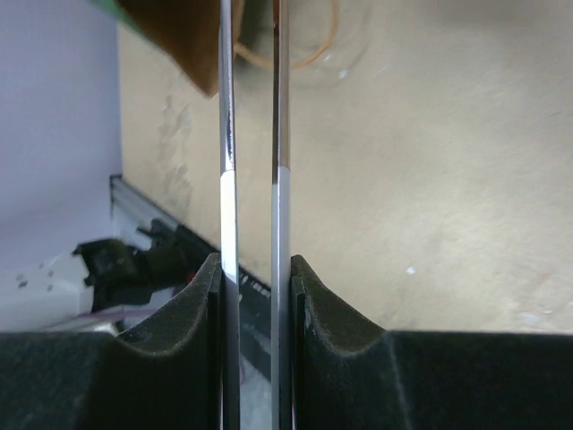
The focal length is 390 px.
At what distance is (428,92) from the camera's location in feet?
0.88

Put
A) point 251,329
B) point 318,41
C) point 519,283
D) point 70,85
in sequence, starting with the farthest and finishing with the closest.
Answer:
point 70,85, point 251,329, point 318,41, point 519,283

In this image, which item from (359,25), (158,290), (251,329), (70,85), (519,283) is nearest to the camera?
(519,283)

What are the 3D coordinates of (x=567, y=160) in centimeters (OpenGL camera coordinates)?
(15.4, 3.0, -22.0)

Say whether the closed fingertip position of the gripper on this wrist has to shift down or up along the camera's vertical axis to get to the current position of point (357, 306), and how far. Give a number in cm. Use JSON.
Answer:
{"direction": "down", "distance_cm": 6.4}

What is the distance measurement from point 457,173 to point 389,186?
0.05 m

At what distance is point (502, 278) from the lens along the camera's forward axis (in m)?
0.26

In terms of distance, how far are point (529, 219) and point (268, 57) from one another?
263mm

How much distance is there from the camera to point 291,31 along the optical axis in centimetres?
34.8

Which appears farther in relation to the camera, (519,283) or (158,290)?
(158,290)

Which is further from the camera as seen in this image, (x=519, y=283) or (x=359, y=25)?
(x=359, y=25)

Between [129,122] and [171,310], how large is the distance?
0.63 meters

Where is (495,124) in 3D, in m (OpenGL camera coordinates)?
(0.127, 0.055, -0.242)

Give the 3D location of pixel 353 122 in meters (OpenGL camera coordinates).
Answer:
(0.053, 0.075, -0.318)

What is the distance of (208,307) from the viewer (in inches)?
3.62

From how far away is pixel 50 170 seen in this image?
662mm

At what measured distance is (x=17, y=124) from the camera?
60.1 cm

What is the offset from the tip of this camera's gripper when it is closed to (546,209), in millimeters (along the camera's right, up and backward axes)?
(161, 21, -82)

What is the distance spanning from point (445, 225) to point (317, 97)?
0.15 meters

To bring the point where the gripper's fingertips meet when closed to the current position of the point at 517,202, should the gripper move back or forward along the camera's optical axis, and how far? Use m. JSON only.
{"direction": "forward", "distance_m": 0.093}

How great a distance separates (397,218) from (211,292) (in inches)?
8.98

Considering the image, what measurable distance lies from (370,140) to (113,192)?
60.2cm

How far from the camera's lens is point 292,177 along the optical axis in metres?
0.38

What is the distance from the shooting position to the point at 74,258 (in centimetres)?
44.9

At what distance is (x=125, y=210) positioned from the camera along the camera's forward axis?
71.5 cm

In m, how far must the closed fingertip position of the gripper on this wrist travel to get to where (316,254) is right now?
0.23

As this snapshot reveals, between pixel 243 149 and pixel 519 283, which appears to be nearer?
pixel 519 283
